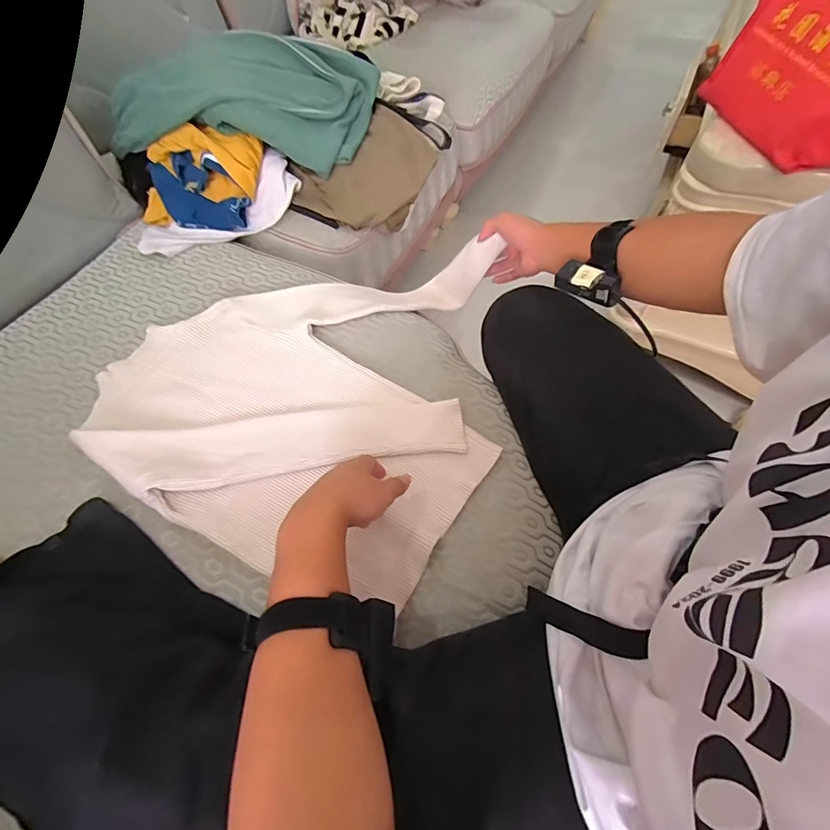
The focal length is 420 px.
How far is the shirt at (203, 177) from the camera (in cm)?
75.1
